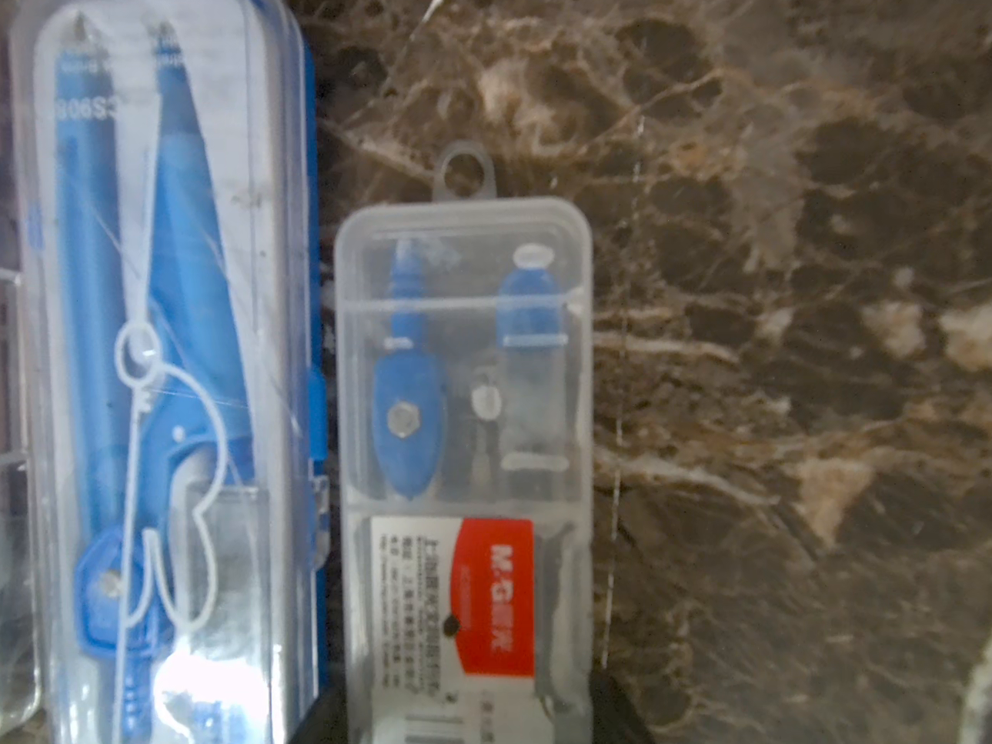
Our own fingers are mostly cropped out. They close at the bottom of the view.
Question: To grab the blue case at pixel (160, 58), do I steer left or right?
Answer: left

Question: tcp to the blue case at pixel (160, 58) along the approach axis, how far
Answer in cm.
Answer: 4

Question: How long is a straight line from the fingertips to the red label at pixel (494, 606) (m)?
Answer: 0.03

